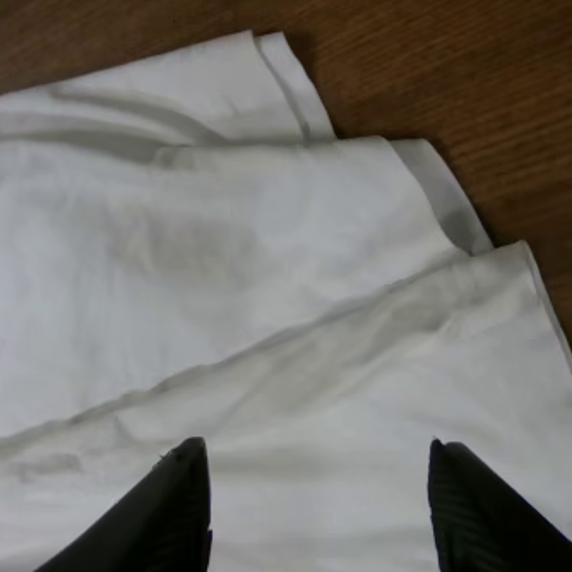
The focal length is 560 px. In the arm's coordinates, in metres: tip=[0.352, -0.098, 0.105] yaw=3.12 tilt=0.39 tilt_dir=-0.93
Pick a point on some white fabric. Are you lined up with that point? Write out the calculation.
White fabric: at (321, 411)
Where the gripper would land: (409, 318)
Gap right in the image ≈ -0.035 m
Gap up in the image ≈ -0.041 m
Image right, in the arm's axes = (cos(yaw), sin(yaw)) = (cos(3.12), sin(3.12)) = (-1.000, 0.022)
Image up, in the arm's axes = (-sin(yaw), cos(yaw)) = (-0.022, -1.000)
Move = gap right × image right + gap up × image up = -0.035 × (-1.000, 0.022) + (-0.041) × (-0.022, -1.000) = (0.036, 0.040) m
Goal = tip + move = (0.352, -0.098) + (0.036, 0.040) = (0.388, -0.058) m
Length of the move = √(0.036² + 0.040²) = 0.054 m
Lined up (within 0.02 m)? 0.054 ≥ 0.02, so no
